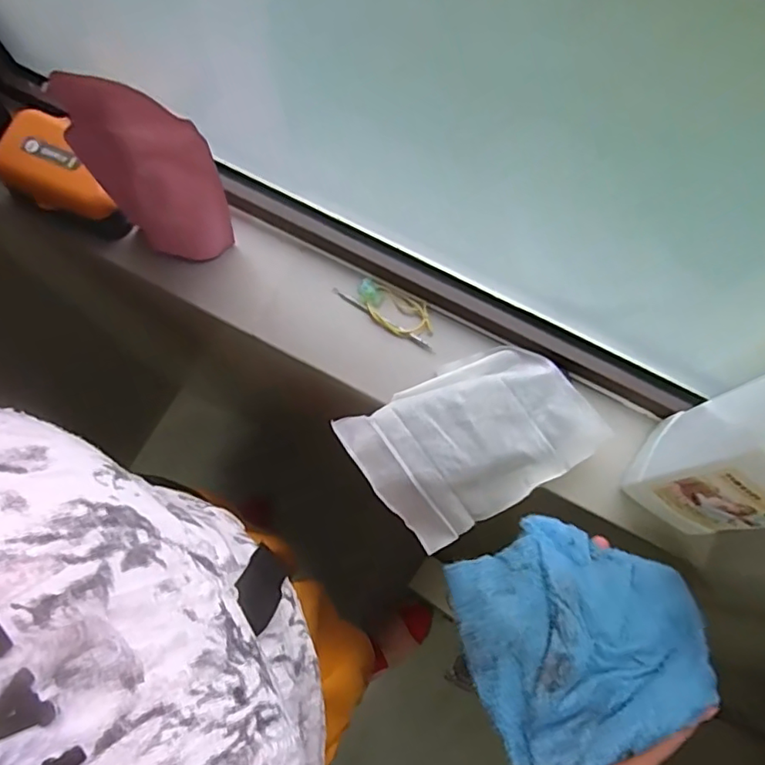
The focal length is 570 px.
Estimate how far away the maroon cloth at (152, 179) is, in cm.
46.3
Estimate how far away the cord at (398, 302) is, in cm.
53.2
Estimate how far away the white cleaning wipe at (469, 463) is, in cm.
51.4
